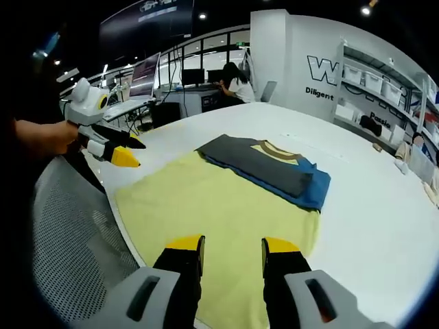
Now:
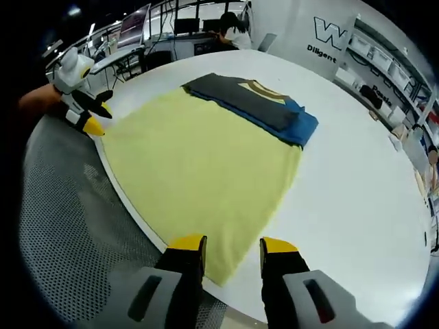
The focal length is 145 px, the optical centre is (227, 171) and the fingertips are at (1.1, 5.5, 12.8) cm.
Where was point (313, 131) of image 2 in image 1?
[327, 190]
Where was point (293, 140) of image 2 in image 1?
[310, 205]
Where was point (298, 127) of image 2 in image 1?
[313, 189]
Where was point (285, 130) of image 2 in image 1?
[302, 195]
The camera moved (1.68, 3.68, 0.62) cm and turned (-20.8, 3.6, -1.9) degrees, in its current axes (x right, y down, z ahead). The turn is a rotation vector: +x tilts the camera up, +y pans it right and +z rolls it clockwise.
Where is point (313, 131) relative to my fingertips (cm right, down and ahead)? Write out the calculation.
In image 1: (327, 190)
Lens distortion: too large to triangulate
Depth by eye ≈ 26.7 cm
Right of the camera ≈ 18.6 cm
Down from the camera ≈ -8.6 cm
Offset = (right, down, depth) - fingertips = (18.6, -8.6, 26.7) - (1.1, 5.5, 12.8) = (17.5, -14.1, 13.9) cm
Between the fingers? no
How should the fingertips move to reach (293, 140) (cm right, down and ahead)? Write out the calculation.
In image 1: (310, 205)
Lens distortion: too large to triangulate
Depth by eye ≈ 23.8 cm
Right of the camera ≈ 12.0 cm
Down from the camera ≈ -5.6 cm
Offset = (right, down, depth) - fingertips = (12.0, -5.6, 23.8) - (1.1, 5.5, 12.8) = (10.9, -11.1, 11.0) cm
Between the fingers? no
